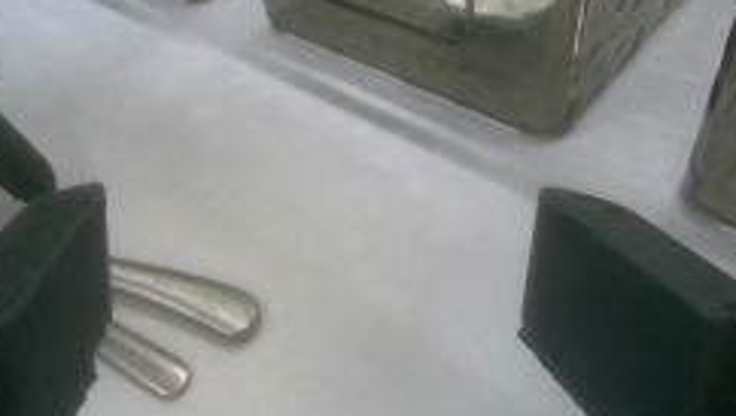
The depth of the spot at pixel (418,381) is 0.198 m.
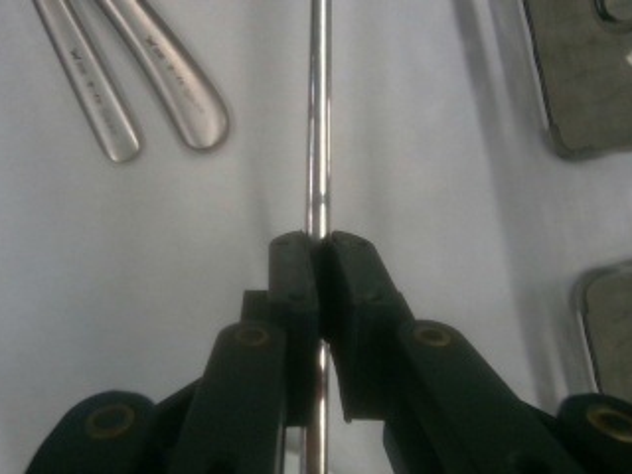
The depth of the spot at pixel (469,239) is 0.160 m.
